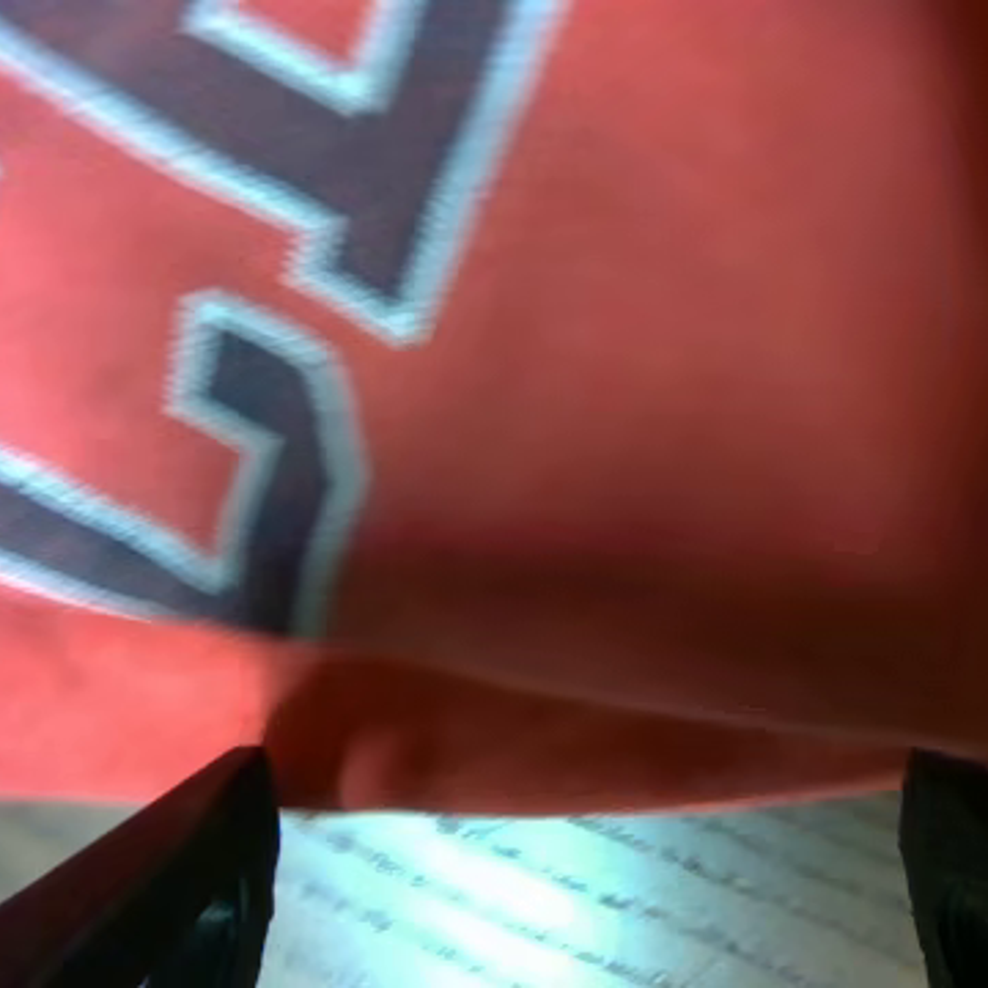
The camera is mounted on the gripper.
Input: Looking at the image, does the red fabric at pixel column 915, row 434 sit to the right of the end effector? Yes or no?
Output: Yes
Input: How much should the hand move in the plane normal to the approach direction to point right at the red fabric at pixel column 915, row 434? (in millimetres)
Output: Right 34 millimetres; up 38 millimetres
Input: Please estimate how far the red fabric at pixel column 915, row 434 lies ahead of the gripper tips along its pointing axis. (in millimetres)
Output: 14 millimetres
